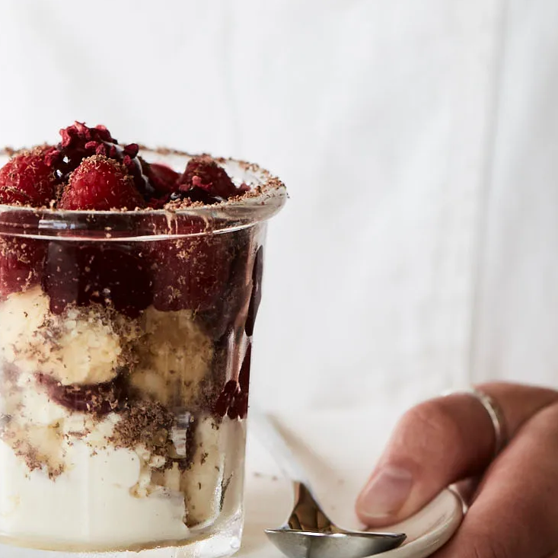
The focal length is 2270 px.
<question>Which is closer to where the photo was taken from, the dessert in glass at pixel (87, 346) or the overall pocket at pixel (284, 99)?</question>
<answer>The dessert in glass.</answer>
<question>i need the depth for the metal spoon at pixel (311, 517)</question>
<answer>~56.5 cm.</answer>
